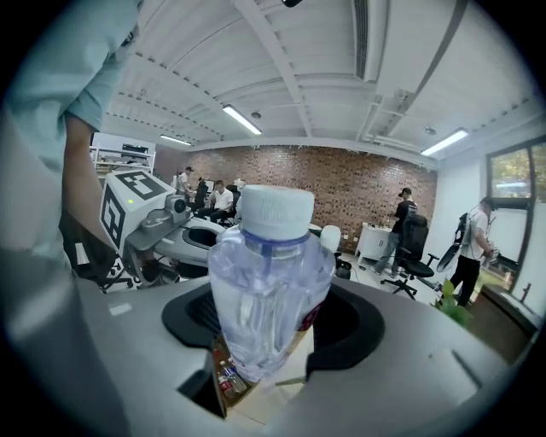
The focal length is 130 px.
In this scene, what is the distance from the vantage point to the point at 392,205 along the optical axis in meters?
2.354

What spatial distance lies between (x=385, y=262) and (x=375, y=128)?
2766 mm

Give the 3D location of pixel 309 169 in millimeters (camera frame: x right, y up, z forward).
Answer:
(919, 1145, 3085)

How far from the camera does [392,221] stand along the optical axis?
7.790 ft

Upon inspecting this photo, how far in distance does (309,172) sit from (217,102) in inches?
104.70

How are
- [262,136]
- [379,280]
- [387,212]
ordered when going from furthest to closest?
[262,136] → [387,212] → [379,280]

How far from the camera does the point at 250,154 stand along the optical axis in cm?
373.5

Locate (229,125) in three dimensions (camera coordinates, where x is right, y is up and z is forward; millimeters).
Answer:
(-1275, 2637, 3243)

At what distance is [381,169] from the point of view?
2385 millimetres

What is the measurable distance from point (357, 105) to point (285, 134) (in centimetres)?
200.0

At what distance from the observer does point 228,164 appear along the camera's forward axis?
13.473 feet

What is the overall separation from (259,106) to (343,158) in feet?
7.344

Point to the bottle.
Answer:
(269,289)

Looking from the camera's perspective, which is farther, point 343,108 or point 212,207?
point 212,207

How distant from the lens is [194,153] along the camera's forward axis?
15.987 ft

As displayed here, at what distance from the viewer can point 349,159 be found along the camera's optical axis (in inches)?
105.30

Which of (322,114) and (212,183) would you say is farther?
(212,183)

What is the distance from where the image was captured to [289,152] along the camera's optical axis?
3256 millimetres
